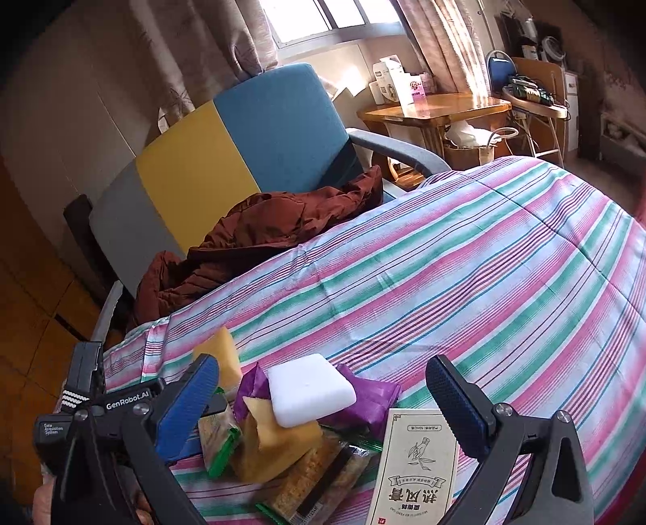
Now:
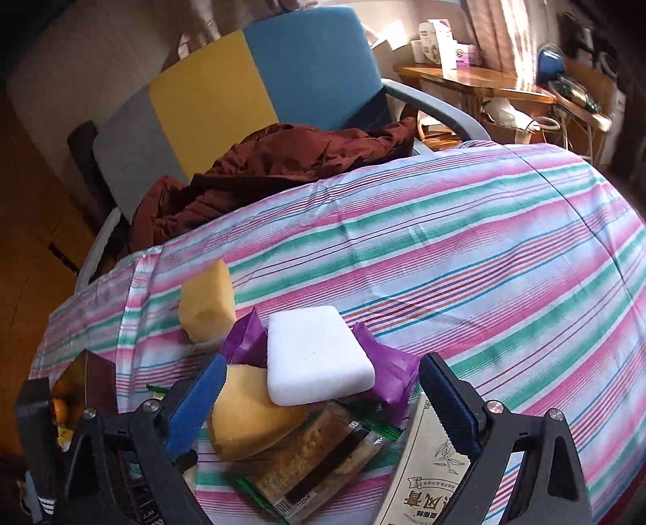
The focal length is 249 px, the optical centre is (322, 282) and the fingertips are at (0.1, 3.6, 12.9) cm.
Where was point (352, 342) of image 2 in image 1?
[337, 374]
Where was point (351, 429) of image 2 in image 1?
[341, 447]
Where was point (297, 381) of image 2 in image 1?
[295, 406]
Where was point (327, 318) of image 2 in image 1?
[315, 361]
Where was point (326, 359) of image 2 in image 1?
[317, 387]
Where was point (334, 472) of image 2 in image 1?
[333, 484]
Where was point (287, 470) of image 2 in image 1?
[296, 489]
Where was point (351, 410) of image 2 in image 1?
[342, 435]
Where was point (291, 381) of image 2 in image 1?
[291, 407]
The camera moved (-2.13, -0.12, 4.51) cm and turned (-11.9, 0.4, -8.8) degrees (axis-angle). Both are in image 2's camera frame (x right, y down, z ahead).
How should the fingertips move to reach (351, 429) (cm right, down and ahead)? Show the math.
In image 1: (341, 447)
Lens distortion: too large to triangulate
Depth by eye ~ 14.2 cm
Right of the camera ~ 1.9 cm
Down from the camera ~ 9.6 cm
From the fingertips = (right, down, depth) - fingertips = (1.9, 9.6, 14.2) - (0.1, 3.6, 12.9) = (1.8, 6.0, 1.3) cm
If I closed now, would that point be between the fingertips? no
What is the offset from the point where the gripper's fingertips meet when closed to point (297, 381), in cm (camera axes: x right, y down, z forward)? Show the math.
In image 1: (295, 406)
Lens distortion: too large to triangulate
Depth by eye ~ 11.5 cm
Right of the camera ~ -1.2 cm
Down from the camera ~ 4.9 cm
From the fingertips = (right, down, depth) - fingertips = (-1.2, 4.9, 11.5) - (0.1, 3.6, 12.9) = (-1.3, 1.3, -1.4) cm
If I closed now, would that point be between the fingertips? yes
